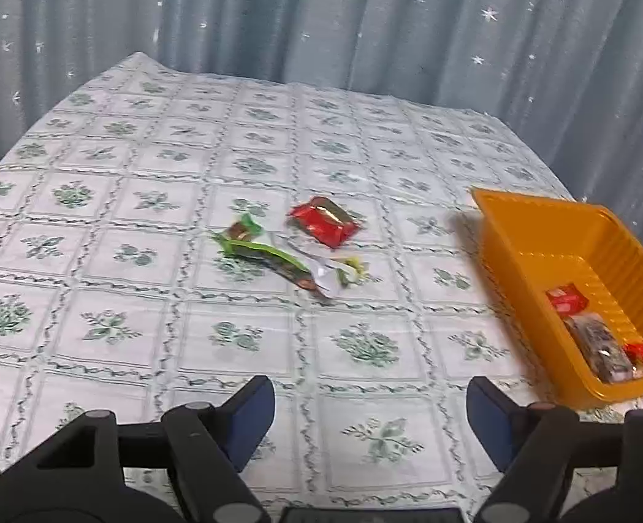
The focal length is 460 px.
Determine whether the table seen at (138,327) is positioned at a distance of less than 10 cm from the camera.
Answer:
No.
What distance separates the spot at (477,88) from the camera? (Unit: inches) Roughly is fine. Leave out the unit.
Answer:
35
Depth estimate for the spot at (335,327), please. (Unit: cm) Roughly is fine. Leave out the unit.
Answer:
37
